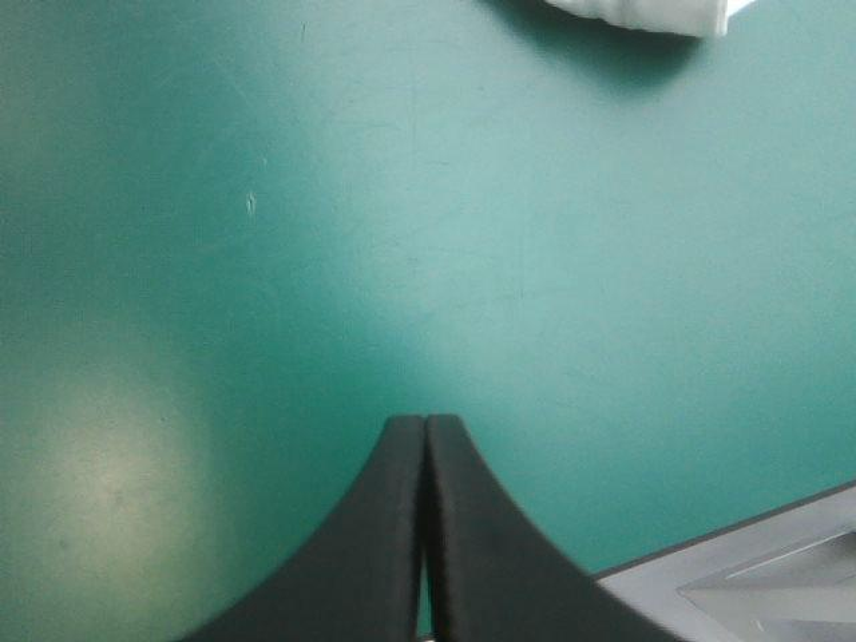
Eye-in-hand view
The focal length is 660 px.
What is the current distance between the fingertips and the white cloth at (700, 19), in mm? 197 millimetres.
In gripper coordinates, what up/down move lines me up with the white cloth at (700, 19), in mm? 77 millimetres up.
